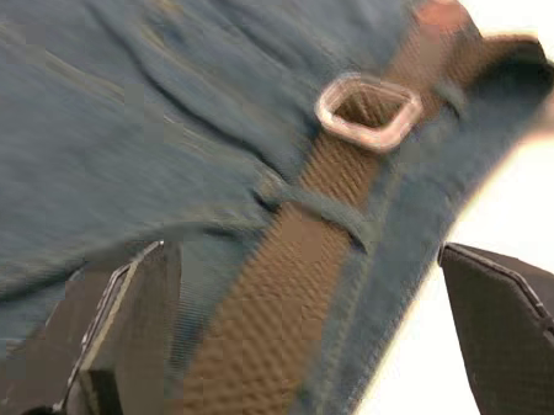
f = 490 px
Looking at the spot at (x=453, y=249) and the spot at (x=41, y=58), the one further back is the spot at (x=41, y=58).
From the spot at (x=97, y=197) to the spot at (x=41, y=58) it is 10.0 cm.
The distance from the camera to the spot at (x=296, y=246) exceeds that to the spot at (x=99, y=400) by 14.7 cm.
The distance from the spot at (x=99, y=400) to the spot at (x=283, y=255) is 14.4 cm.
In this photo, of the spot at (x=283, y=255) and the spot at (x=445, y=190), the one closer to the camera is the spot at (x=283, y=255).
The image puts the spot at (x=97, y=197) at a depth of 20.3 cm.
